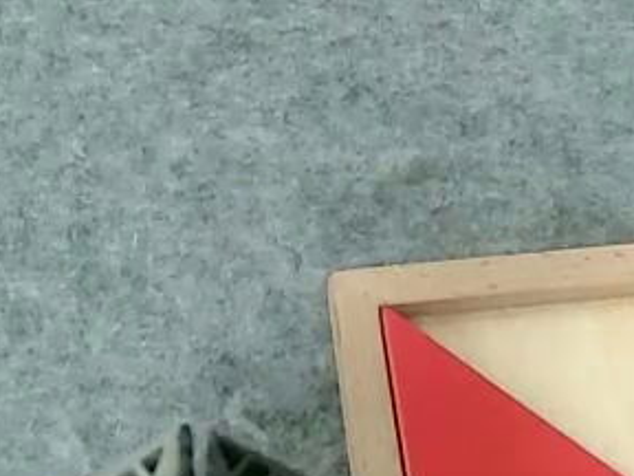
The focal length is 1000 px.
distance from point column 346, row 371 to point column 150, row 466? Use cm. 8.3 cm
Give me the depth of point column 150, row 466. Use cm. 11.5 cm
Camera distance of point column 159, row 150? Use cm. 21.3 cm
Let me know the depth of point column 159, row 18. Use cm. 22.5 cm
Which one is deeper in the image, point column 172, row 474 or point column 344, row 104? point column 344, row 104
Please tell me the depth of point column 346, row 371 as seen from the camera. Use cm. 19.4 cm
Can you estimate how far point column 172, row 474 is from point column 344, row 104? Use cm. 12.1 cm
